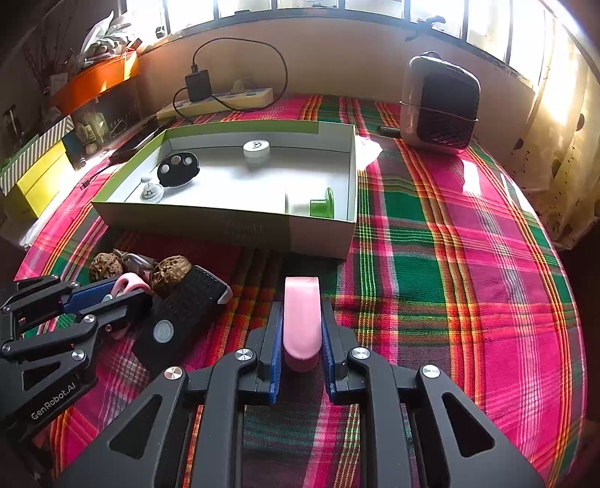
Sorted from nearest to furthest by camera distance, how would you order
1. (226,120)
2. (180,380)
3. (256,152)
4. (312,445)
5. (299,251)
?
(180,380), (312,445), (299,251), (256,152), (226,120)

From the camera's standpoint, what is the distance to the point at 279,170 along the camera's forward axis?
215 mm

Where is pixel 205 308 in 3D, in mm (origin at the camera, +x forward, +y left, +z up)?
(109, 48, -29)

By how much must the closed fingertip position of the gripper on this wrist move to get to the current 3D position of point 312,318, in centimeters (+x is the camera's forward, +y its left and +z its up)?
(-2.6, -0.5, 0.6)

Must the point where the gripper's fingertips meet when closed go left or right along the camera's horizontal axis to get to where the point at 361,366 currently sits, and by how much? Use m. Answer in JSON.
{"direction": "right", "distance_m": 0.021}

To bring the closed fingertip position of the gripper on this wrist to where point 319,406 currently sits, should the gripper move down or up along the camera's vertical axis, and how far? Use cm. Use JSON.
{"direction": "down", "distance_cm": 4.1}

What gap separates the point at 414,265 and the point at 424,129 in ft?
0.650

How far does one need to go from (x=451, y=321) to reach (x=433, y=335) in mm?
18

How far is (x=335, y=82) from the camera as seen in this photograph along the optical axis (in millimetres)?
402

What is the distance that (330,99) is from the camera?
402 millimetres

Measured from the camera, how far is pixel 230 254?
156 mm

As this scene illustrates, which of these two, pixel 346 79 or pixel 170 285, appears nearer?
pixel 170 285

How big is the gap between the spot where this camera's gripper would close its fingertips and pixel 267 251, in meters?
0.051

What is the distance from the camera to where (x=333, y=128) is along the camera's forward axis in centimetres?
21.5

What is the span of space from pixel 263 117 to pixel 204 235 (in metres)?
0.258

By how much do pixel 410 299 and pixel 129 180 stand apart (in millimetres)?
293

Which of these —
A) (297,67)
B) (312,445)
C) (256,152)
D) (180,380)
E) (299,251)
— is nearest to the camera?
(180,380)

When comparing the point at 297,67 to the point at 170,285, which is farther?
the point at 297,67

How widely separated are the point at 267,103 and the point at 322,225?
0.365 metres

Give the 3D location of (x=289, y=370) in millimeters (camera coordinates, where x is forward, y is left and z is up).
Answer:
(110, 5, -62)

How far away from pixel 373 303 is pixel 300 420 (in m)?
0.079

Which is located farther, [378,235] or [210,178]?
[210,178]

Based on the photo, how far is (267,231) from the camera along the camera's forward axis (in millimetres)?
141

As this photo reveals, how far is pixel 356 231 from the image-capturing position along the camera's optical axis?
16.8 cm

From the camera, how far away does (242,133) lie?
23.5 centimetres

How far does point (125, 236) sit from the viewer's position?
0.171m

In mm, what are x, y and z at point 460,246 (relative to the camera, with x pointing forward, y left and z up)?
(156, -133, 4)
